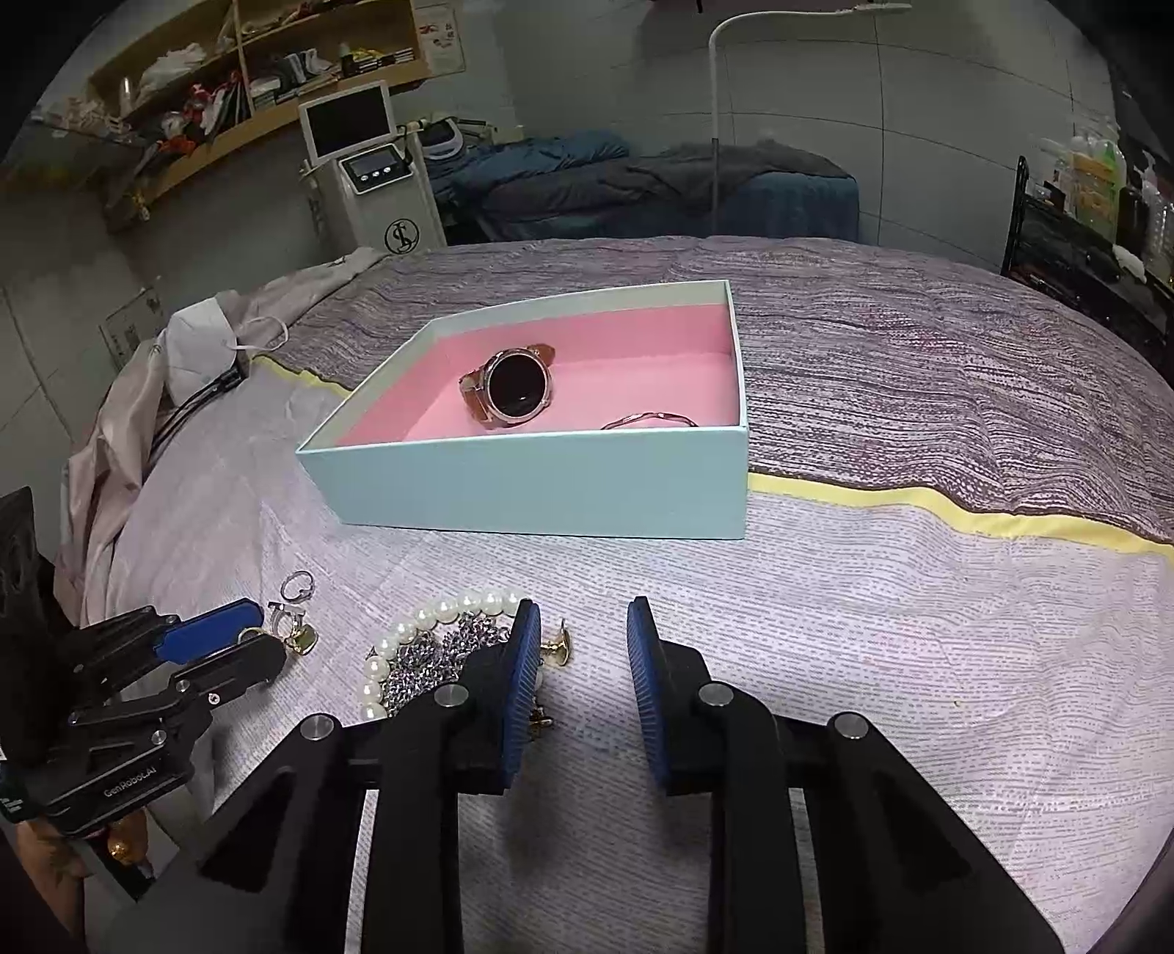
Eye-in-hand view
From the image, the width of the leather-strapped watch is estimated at 1.9 in.
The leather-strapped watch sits 9.3 in from the camera.
